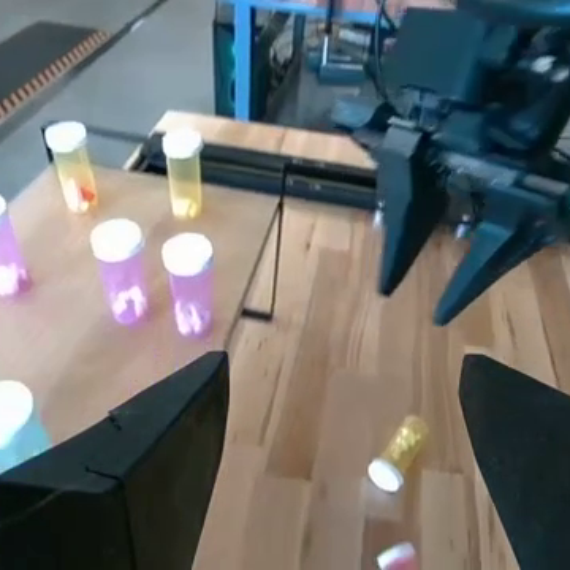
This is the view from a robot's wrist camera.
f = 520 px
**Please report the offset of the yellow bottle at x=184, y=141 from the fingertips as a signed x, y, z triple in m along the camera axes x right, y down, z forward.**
(-0.097, -0.122, 0.248)

